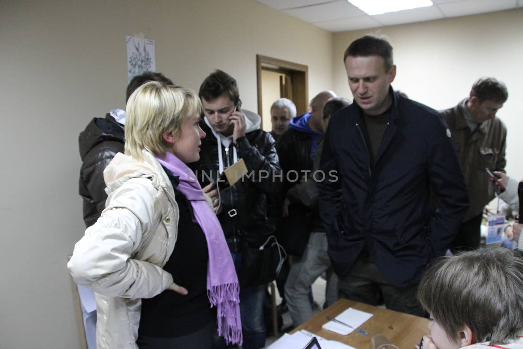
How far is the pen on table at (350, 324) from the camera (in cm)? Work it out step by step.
Opposite edges: (322, 326), (372, 314)
Physical size ≈ 19.6 cm
Size in the image = √((372 - 322)² + (326 - 314)²) = 51 px
Focal length ≈ 360 px
Distance from the camera = focal length · physical size / size in the image = 360 · 19.6 / 51 = 138.4 cm
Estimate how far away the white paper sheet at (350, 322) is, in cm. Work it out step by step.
Opposite edges: (322, 327), (373, 314)
Physical size ≈ 20.1 cm
Size in the image = √((373 - 322)² + (327 - 314)²) = 53 px
Distance from the camera = focal length · physical size / size in the image = 360 · 20.1 / 53 = 136.5 cm
